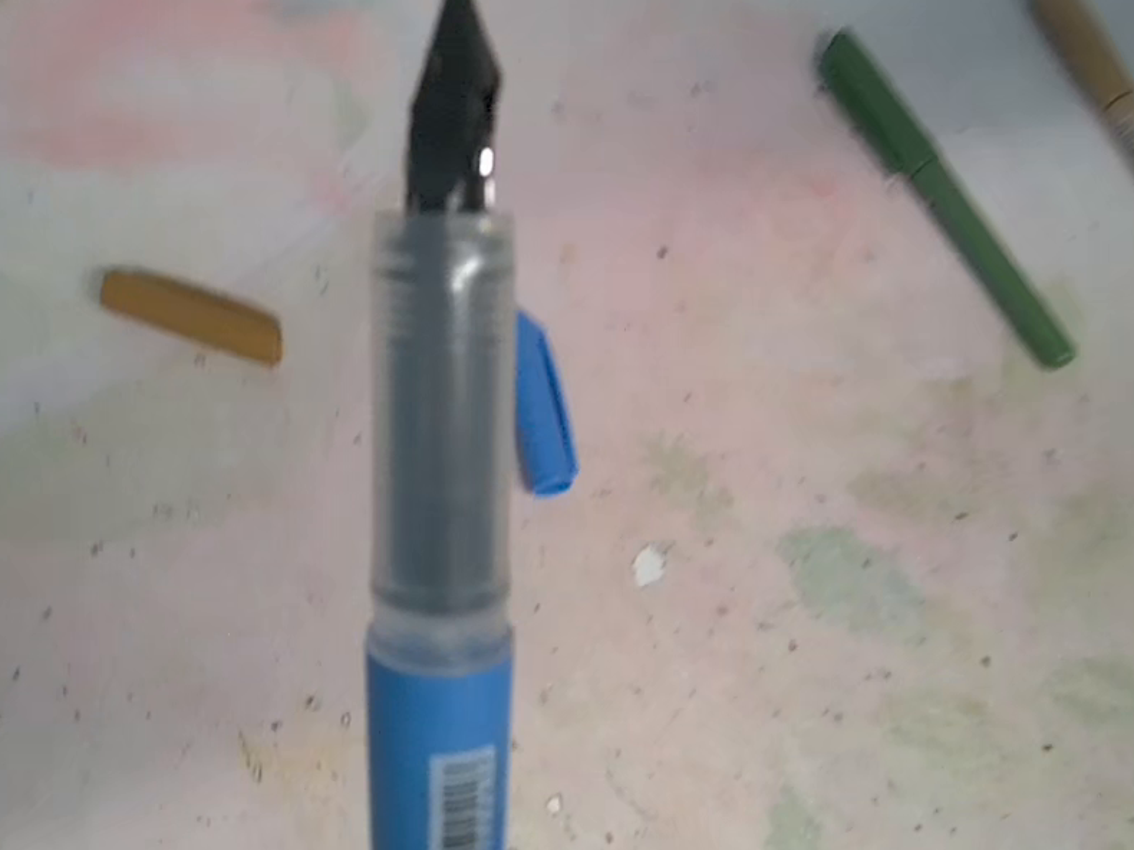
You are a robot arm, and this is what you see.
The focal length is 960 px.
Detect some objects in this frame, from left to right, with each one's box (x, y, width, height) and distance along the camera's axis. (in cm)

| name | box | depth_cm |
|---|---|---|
| blue pen cap | [515, 310, 62, 188] | 29.8 |
| green pen | [815, 29, 260, 340] | 35.0 |

